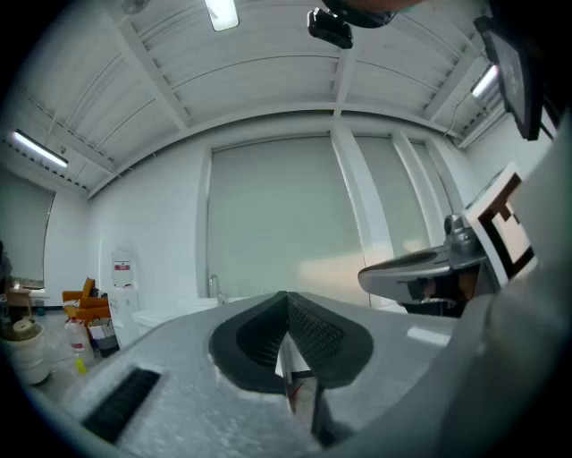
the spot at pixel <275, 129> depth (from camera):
1.47 metres
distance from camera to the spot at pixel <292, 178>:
1.43 metres
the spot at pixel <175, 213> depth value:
1.22 metres
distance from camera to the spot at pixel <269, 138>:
1.57 metres
